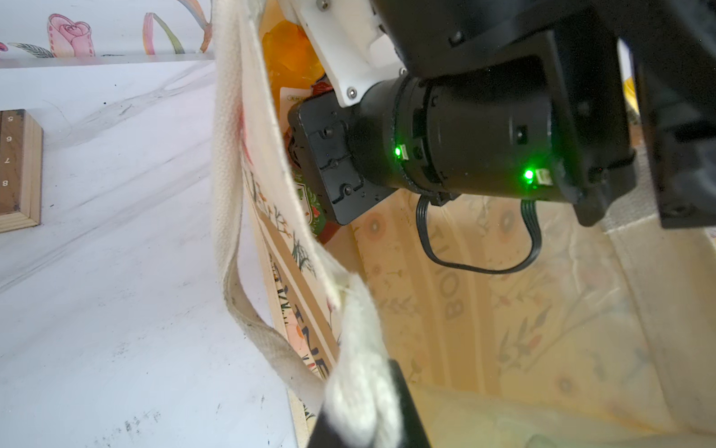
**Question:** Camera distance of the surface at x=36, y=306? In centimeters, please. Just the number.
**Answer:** 29.5

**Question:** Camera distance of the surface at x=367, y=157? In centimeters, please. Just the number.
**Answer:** 15.6

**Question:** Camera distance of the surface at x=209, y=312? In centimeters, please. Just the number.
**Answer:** 32.4

